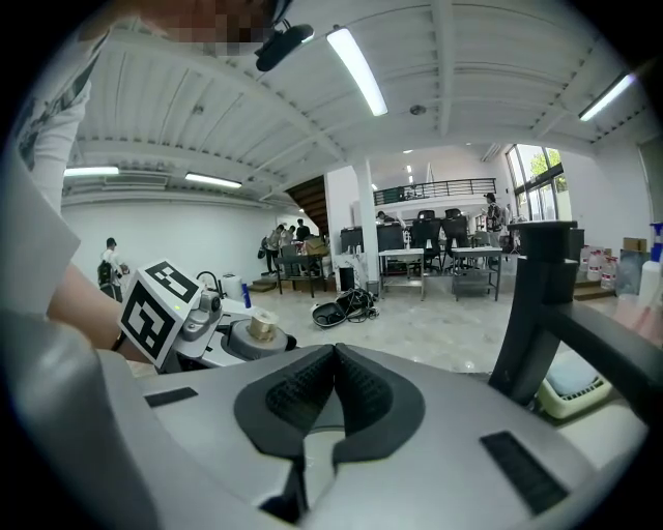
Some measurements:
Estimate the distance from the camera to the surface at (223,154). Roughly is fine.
It's roughly 2.3 m from the lens.
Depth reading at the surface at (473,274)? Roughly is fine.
About 2.2 m.
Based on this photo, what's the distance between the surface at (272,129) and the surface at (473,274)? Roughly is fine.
My estimate is 4.2 m.
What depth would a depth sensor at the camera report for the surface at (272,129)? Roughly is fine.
Somewhere near 2.0 m.
